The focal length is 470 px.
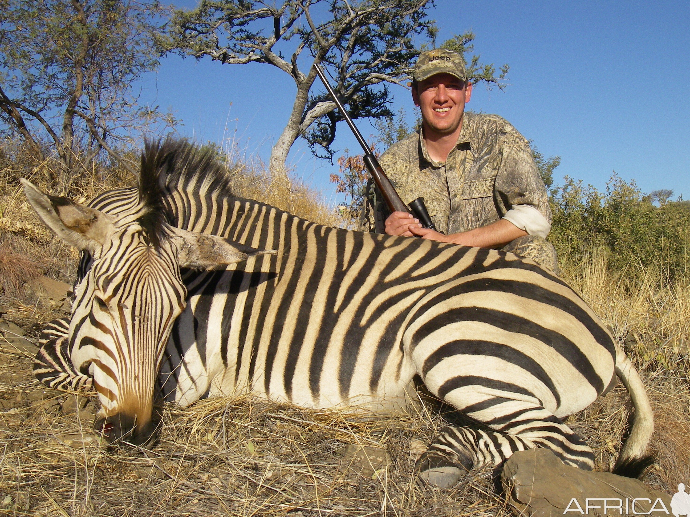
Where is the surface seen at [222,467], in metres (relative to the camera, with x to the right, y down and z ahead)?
(-0.58, 0.99, 2.24)

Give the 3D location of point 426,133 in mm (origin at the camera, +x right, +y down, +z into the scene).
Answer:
(835, -1289, 4884)

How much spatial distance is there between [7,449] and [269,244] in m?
1.68

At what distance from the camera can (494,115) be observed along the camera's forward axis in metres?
4.61

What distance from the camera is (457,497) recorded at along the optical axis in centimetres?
211

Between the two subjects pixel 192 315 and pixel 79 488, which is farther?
pixel 192 315

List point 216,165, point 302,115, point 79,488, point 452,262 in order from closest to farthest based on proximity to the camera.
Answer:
point 79,488
point 452,262
point 216,165
point 302,115

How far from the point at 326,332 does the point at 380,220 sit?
261 centimetres

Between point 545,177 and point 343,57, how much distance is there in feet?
28.3

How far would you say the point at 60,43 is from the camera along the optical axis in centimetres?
663

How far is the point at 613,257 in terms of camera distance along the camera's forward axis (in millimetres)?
6392

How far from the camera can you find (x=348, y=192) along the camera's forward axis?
11626 mm

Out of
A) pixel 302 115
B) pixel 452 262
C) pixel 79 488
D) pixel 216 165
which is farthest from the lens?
pixel 302 115

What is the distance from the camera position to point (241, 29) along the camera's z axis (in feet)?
58.7

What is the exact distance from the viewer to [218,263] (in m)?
2.46

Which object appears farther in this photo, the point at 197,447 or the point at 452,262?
the point at 452,262

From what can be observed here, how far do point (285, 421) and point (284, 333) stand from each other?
1.61 ft

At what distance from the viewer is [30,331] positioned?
373 cm

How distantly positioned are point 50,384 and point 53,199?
129cm

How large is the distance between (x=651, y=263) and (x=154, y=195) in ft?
20.5

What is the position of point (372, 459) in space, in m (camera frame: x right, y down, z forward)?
(0.14, 1.02, 2.39)

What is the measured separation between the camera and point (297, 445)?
2.48 m

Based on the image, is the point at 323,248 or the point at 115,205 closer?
the point at 115,205
